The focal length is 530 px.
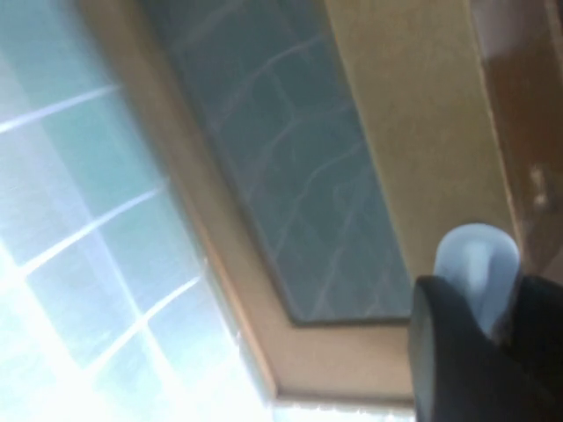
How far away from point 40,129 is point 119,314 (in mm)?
82

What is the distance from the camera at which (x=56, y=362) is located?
0.658 ft

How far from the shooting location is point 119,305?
0.228 meters

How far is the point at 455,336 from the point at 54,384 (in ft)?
0.531

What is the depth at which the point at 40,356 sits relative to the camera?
0.642 ft

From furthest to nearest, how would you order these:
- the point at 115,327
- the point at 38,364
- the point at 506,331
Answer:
1. the point at 115,327
2. the point at 38,364
3. the point at 506,331

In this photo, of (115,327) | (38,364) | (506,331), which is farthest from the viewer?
(115,327)

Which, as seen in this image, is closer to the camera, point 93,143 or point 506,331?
point 506,331

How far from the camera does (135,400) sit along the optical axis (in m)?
0.229

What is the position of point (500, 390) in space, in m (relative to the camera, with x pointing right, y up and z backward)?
(0.030, -0.023, -0.071)

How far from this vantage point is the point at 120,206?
0.768 feet

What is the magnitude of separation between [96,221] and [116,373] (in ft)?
0.210

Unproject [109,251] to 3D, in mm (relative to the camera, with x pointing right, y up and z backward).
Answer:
(-70, -15, -227)

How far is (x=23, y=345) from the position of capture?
0.191m

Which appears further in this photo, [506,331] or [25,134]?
[25,134]

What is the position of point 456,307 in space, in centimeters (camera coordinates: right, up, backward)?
(3.4, -1.7, -9.8)

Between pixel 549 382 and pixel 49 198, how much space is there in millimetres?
180

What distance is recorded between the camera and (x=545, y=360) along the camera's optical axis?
0.098 metres

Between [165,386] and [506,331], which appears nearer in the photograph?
[506,331]

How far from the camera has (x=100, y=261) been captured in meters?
0.223

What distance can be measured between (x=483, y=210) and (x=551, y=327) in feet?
0.102

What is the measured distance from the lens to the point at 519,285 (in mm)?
113

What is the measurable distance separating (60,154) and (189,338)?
0.105 metres
